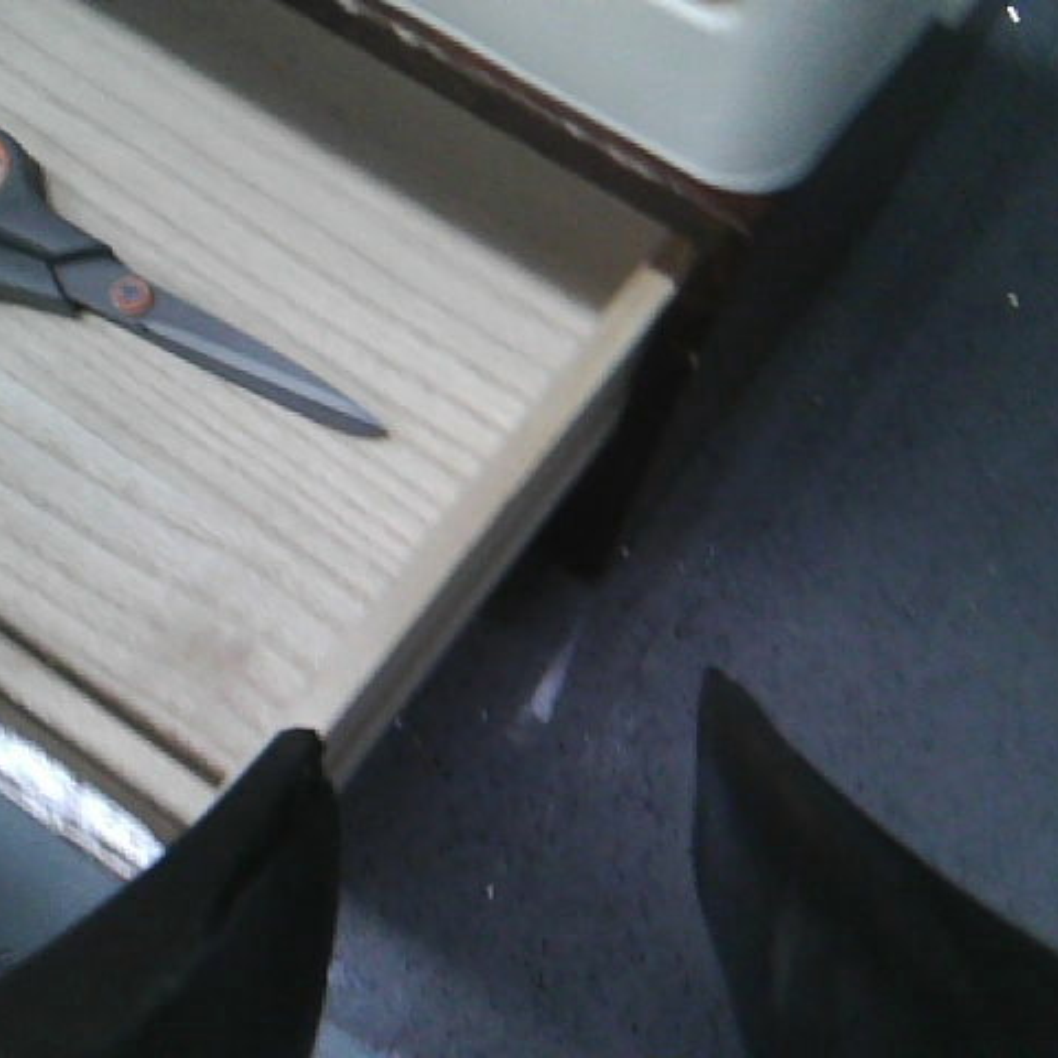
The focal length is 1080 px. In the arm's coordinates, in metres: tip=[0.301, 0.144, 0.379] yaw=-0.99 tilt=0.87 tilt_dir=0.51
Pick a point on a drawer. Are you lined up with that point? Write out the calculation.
Drawer: pixel (162, 571)
Spot straight below the gripper: (469, 1005)
Offset right in the image ≈ -0.077 m
Offset up in the image ≈ 0.084 m
Image right, in the arm's axes = (cos(yaw), sin(yaw)) = (cos(-0.99), sin(-0.99)) = (0.549, -0.836)
Image up, in the arm's axes = (-sin(yaw), cos(yaw)) = (0.836, 0.549)
Move = offset right * image right + offset up * image up = -0.077 * (0.549, -0.836) + 0.084 * (0.836, 0.549) = (0.028, 0.110) m
Target = tip + move = (0.301, 0.144) + (0.028, 0.110) = (0.329, 0.254) m
Distance to move = sqrt(0.028^2 + 0.110^2) = 0.114 m
Lined up (within 0.02 m)? 0.114 >= 0.02, so no
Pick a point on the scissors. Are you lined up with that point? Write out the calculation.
Scissors: pixel (1, 243)
Spot straight below the gripper: (469, 1005)
Offset right in the image ≈ -0.128 m
Offset up in the image ≈ 0.174 m
Image right, in the arm's axes = (cos(yaw), sin(yaw)) = (cos(-0.99), sin(-0.99)) = (0.549, -0.836)
Image up, in the arm's axes = (-sin(yaw), cos(yaw)) = (0.836, 0.549)
Move = offset right * image right + offset up * image up = -0.128 * (0.549, -0.836) + 0.174 * (0.836, 0.549) = (0.075, 0.203) m
Target = tip + move = (0.301, 0.144) + (0.075, 0.203) = (0.376, 0.347) m
Distance to move = sqrt(0.075^2 + 0.203^2) = 0.216 m
Lined up (within 0.02 m)? 0.216 >= 0.02, so no
